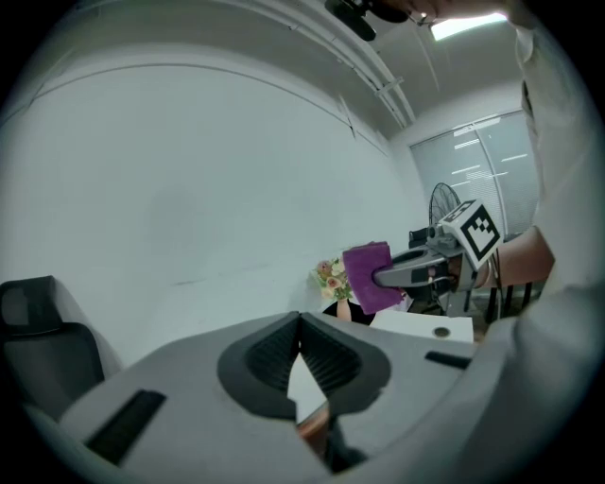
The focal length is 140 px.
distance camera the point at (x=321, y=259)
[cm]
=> Around 68.2 centimeters.
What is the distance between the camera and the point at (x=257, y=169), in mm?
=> That's 533 millimeters.
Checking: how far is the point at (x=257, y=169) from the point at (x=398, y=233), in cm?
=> Approximately 158.9 centimeters.
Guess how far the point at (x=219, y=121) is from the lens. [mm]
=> The depth is 443 millimeters.
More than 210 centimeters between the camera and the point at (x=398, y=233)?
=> no
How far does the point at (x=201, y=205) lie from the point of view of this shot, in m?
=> Around 0.400 meters.
